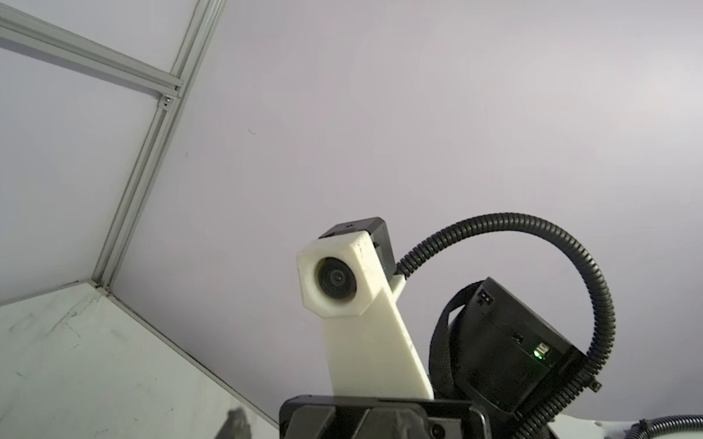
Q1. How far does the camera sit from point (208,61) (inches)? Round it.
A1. Its depth is about 27 inches.

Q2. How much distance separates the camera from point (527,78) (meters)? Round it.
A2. Maybe 0.60 meters.

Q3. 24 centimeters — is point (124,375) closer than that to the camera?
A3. no

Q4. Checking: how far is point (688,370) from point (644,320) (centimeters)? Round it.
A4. 9 centimeters or so.

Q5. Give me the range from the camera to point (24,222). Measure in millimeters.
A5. It's 559 millimeters away.

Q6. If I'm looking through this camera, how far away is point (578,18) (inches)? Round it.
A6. 23 inches.

